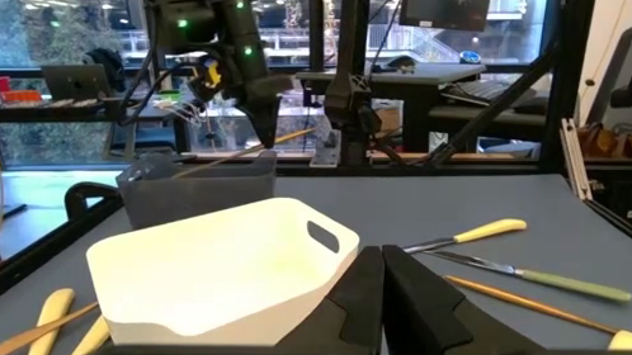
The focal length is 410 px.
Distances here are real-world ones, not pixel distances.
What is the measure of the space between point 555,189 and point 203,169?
1.900 feet

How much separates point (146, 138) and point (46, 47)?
3.951ft

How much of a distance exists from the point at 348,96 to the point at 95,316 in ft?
1.62

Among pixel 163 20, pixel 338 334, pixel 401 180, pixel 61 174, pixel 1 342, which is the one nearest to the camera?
pixel 338 334

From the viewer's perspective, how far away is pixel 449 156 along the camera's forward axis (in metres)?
0.76

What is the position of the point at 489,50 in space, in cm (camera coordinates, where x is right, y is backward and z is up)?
(137.6, -321.0, 101.2)

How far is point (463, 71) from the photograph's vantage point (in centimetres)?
126.1

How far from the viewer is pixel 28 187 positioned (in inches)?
136.50

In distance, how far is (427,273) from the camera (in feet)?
0.28

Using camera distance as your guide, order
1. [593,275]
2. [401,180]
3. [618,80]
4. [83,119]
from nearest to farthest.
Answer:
[593,275] → [401,180] → [618,80] → [83,119]

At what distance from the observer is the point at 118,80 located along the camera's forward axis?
267.6 cm

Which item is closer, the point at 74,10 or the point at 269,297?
the point at 269,297

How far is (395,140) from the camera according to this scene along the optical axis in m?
1.15

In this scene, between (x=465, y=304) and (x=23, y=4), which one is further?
(x=23, y=4)

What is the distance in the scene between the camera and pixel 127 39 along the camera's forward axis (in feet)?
10.51

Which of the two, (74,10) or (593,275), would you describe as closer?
(593,275)

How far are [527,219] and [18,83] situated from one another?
2.90 metres

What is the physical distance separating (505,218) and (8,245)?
2.88 meters

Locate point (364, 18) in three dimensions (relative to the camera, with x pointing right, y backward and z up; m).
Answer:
(0.084, -0.705, 0.271)

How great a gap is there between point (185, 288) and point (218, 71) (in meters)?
0.29

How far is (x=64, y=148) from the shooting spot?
3.57 meters

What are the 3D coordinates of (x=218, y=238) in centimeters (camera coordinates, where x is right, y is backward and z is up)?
(-9.6, -41.3, -6.1)

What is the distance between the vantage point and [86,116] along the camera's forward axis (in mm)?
2113
